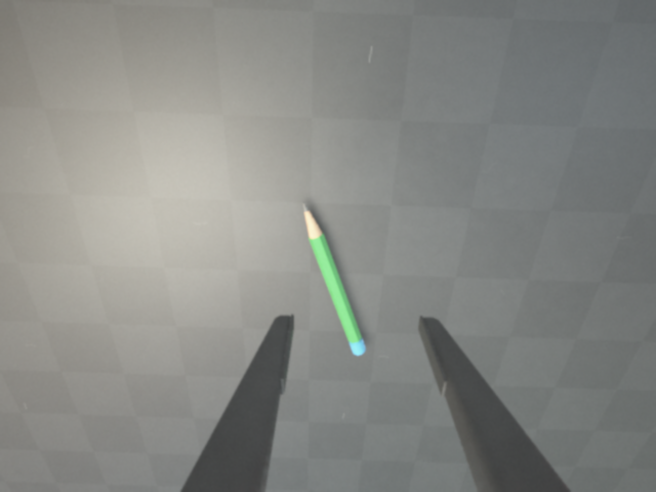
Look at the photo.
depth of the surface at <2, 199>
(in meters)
Around 0.169 m.
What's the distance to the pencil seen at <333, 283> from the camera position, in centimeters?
Around 17.9 cm.
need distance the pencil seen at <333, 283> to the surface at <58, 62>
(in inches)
Around 6.0 in.
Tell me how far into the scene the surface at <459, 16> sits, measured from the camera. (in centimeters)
Around 13.5 cm.
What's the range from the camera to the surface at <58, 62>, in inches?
Around 5.6 in.
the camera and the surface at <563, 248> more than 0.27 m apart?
No.
